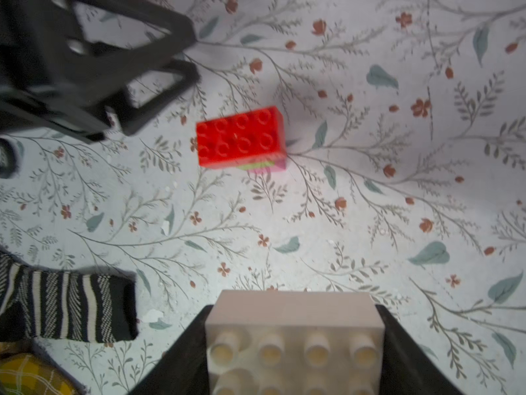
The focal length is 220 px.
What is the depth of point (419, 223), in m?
0.202
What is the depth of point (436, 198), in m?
0.200
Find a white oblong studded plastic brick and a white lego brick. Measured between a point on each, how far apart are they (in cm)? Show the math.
White oblong studded plastic brick: pixel (363, 350), depth ≈ 6.9 cm
White lego brick: pixel (290, 343), depth ≈ 7.0 cm
Offset across the image ≈ 2.3 cm
Depth offset = 7.0 - 6.9 = 0.1 cm
Distance = √(offset across the image² + depth offset²) = √(2.3² + 0.1²) = 2.3 cm
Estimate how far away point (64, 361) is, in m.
0.286
